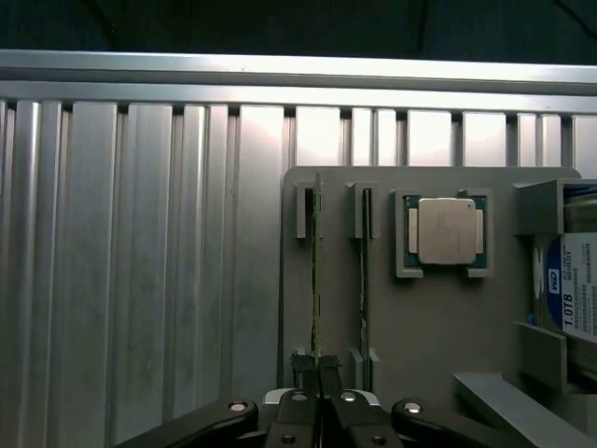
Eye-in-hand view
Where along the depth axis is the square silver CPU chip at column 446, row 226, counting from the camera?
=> 23.6cm
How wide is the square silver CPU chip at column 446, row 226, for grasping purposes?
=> 3.8cm
